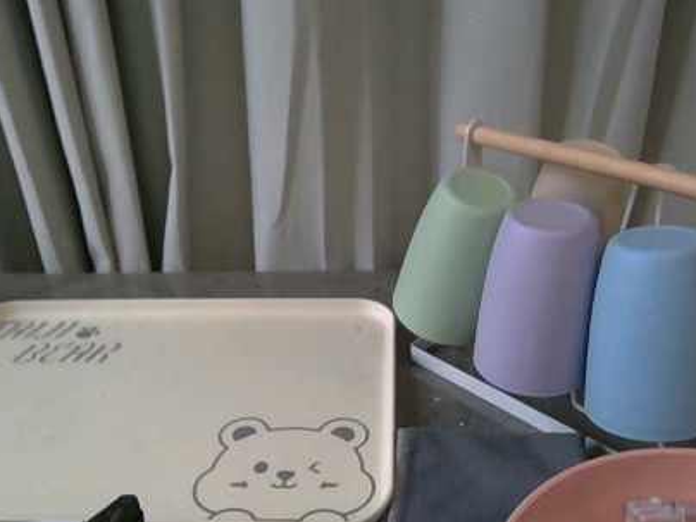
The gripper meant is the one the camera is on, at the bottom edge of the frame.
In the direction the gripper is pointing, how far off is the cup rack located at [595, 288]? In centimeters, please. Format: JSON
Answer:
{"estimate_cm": 27.8}
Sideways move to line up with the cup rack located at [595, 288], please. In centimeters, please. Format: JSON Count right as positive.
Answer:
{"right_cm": 11.6}
